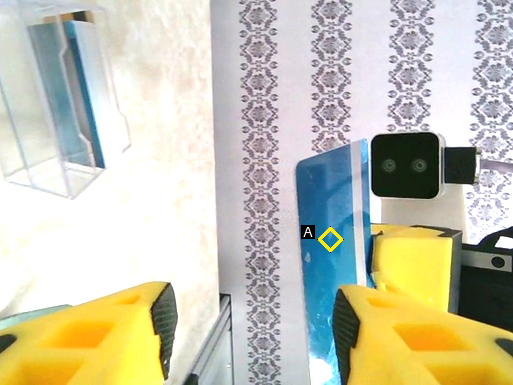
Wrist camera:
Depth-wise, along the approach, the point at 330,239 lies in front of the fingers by 4 cm.
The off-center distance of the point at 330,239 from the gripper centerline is 3 cm right.
